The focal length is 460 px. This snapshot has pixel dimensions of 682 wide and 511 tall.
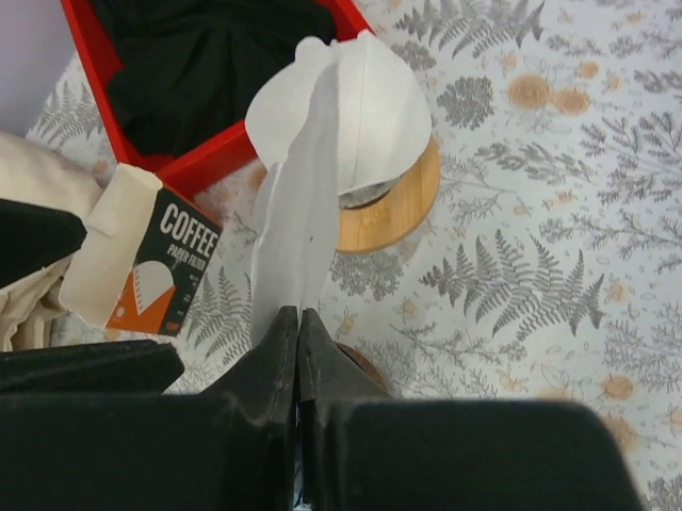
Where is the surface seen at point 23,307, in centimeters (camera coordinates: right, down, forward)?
(-33.5, 5.5, 45.7)

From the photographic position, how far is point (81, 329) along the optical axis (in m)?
0.514

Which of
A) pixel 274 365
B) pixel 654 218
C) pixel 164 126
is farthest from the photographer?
pixel 164 126

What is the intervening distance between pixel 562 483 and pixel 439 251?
0.436 metres

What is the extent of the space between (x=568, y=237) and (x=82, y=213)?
49.2 centimetres

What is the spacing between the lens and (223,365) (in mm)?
471

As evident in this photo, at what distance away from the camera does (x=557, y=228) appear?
444 mm

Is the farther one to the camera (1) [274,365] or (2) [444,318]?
(2) [444,318]

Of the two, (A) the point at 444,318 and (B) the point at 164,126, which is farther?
(B) the point at 164,126

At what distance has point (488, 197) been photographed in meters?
0.464

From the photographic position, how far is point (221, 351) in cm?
47.5

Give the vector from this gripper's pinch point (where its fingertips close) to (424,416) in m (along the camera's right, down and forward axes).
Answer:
(0.020, -0.009, -0.115)

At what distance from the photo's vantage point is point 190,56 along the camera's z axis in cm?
50.6

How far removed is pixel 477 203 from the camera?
1.522ft

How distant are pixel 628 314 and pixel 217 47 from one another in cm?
47.0

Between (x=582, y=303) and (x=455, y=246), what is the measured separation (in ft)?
0.391

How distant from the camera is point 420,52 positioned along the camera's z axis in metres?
0.521

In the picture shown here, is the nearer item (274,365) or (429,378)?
(274,365)

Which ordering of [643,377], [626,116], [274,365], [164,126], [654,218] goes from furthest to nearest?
[164,126]
[626,116]
[654,218]
[643,377]
[274,365]

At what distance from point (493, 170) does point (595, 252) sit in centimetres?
11.8

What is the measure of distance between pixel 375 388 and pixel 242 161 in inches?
18.24

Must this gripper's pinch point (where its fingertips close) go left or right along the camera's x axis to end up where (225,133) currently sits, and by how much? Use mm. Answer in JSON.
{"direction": "left", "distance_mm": 101}

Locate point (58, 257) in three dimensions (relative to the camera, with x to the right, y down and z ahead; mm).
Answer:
(-96, 0, 148)

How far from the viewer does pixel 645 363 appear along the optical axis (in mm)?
402

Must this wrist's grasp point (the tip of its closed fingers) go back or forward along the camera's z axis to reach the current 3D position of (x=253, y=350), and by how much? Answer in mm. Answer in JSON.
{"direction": "back", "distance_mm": 46}

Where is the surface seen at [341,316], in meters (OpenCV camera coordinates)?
(-0.001, 0.061, 0.460)

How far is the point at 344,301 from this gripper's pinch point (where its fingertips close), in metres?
0.316
